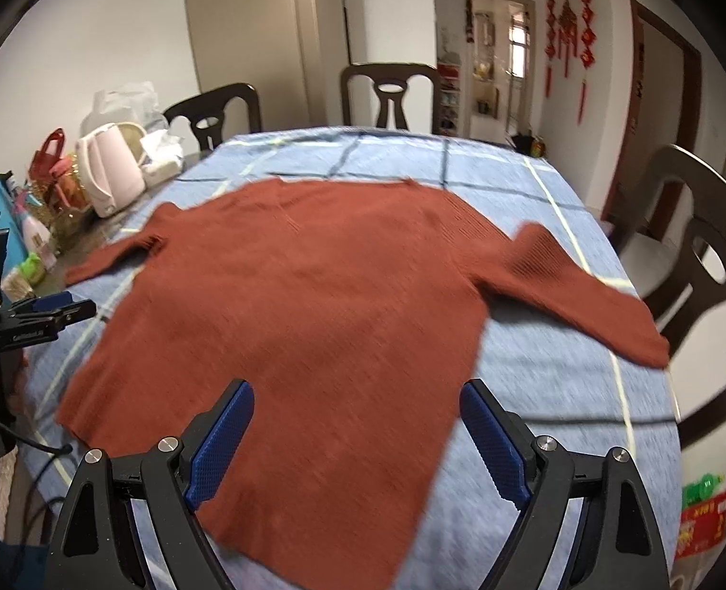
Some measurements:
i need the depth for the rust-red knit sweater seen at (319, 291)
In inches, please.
8.8 inches
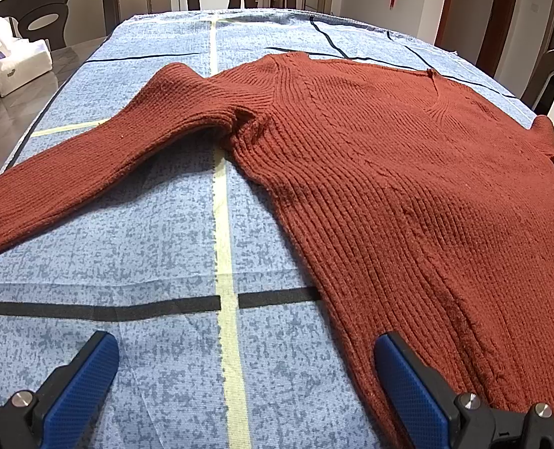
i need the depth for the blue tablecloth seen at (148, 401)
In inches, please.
3.4 inches
